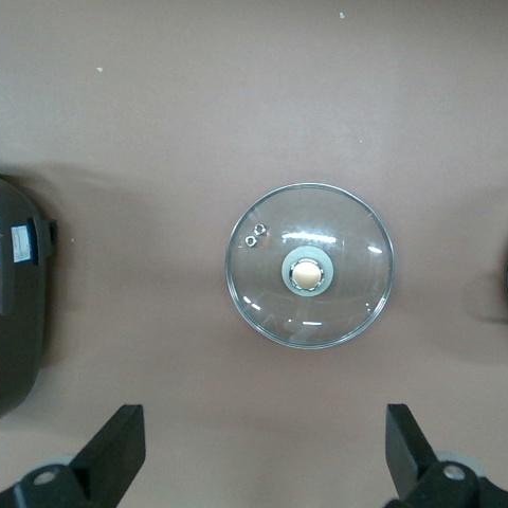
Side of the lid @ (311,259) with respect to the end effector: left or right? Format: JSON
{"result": "right"}

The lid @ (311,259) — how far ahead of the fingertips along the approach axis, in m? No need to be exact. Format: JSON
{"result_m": 0.40}

